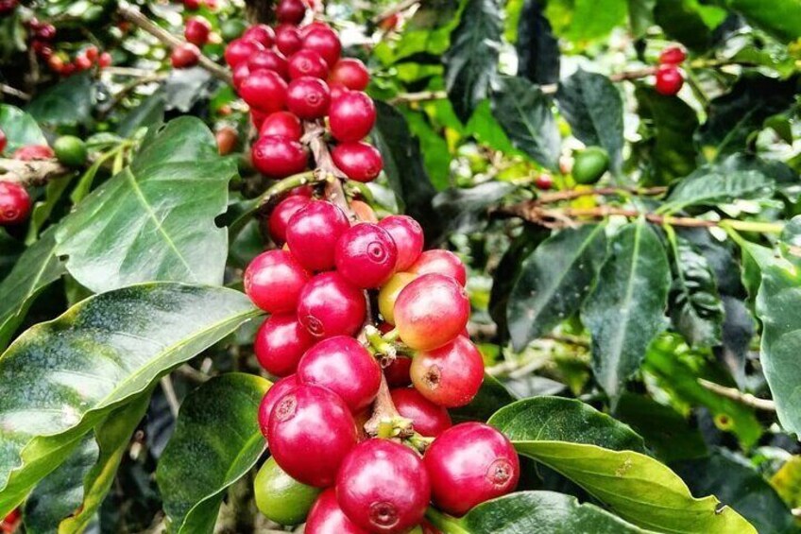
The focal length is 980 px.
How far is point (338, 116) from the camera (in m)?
0.21
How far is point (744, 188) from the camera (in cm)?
23.0
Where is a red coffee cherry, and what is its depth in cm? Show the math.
Location: (311, 434)
Endpoints: (307, 385), (314, 485)
Span in the image = √((314 - 307)² + (485 - 385)²) = 100 px
True span ≈ 1.5 cm
Distance from the camera = focal length × true span / span in the image = 980 × 1.5 / 100 = 14.7 cm
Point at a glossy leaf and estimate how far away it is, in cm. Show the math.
Location: (154, 215)
Endpoints: (80, 282), (218, 155)
Span in the image = √((218 - 80)² + (282 - 155)²) = 188 px
True span ≈ 3.7 cm
Distance from the camera = focal length × true span / span in the image = 980 × 3.7 / 188 = 19.3 cm
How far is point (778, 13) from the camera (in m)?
0.26
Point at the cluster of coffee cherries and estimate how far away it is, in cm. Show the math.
Location: (368, 376)
Endpoints: (306, 189), (405, 529)
Span in the image = √((405 - 306)² + (529 - 189)²) = 354 px
True span ≈ 5.7 cm
Distance from the camera = focal length × true span / span in the image = 980 × 5.7 / 354 = 15.8 cm
